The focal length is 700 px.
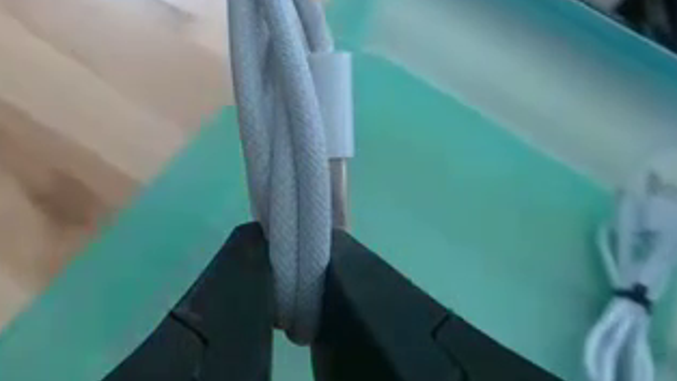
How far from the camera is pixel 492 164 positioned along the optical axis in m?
0.320

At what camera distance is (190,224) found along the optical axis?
10.00 inches

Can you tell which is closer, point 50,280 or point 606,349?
point 50,280

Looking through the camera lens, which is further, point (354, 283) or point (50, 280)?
point (50, 280)

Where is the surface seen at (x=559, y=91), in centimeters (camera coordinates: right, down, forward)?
(10.7, -4.9, 36.1)

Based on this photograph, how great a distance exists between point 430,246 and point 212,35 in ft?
0.435

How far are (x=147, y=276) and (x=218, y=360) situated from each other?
0.594ft

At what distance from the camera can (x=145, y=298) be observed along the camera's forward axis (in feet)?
0.763

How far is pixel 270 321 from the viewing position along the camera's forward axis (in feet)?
0.248

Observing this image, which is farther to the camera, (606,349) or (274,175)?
(606,349)

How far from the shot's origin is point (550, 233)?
12.13 inches

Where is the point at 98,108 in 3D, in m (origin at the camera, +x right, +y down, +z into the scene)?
(-0.096, -0.033, 0.269)

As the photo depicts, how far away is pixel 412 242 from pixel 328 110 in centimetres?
18.3

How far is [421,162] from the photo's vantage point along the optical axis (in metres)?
0.307

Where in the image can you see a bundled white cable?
[272,18]

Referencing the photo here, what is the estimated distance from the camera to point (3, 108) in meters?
0.254

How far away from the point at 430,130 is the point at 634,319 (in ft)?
0.355

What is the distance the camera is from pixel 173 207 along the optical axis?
255 millimetres
